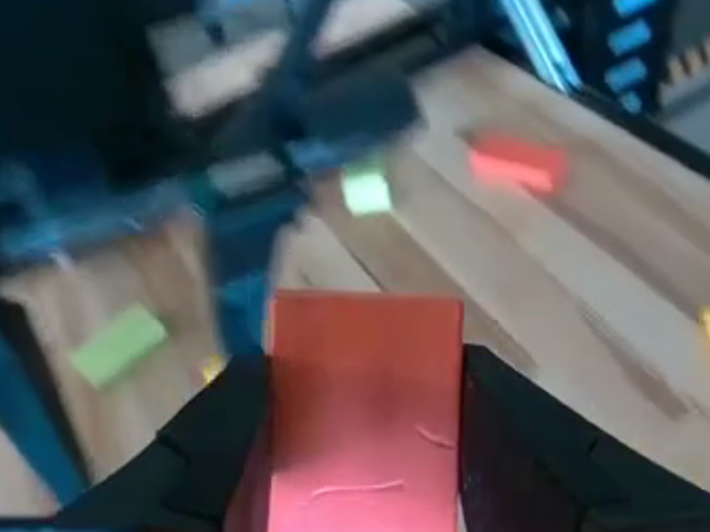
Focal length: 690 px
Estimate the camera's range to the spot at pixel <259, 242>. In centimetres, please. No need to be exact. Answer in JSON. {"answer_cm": 18}
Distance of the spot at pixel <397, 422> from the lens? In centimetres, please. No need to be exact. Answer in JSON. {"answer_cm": 10}
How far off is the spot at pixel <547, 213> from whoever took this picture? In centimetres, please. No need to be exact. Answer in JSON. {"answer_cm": 48}
